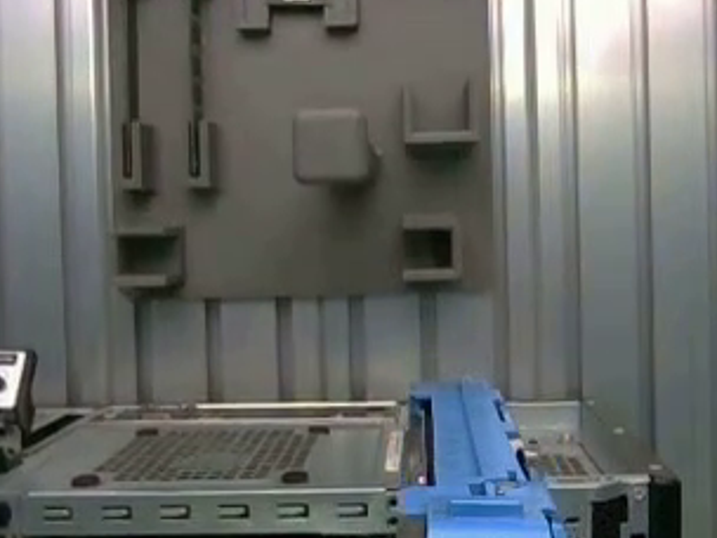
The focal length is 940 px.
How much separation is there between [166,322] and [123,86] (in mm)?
130

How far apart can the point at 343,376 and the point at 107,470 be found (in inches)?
6.54

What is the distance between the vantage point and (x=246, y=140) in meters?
0.509

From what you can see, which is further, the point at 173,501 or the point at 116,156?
the point at 116,156

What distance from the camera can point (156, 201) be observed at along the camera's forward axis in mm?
508

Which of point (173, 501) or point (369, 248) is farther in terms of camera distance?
point (369, 248)

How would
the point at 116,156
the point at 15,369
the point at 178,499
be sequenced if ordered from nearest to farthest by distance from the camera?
the point at 178,499, the point at 15,369, the point at 116,156

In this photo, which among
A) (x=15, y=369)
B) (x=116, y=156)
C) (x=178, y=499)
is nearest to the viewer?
(x=178, y=499)

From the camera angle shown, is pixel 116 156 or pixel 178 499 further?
pixel 116 156

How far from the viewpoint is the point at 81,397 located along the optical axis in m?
0.529

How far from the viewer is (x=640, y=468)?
0.356 metres

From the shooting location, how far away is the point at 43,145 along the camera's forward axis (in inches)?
20.68

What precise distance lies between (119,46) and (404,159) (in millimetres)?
165

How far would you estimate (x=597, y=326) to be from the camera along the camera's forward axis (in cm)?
50.8

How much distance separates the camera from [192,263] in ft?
1.681

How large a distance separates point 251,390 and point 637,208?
0.235 meters

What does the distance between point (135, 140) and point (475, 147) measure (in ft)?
0.591

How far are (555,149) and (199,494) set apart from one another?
27.3 centimetres

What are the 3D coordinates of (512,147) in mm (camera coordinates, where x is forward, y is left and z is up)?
(508, -85, 67)

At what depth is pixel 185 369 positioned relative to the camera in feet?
1.720

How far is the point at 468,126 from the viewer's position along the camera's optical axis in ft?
1.556

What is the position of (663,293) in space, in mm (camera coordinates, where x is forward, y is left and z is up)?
(505, -168, -14)

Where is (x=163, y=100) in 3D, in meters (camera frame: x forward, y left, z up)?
(0.509, 0.105, 0.091)
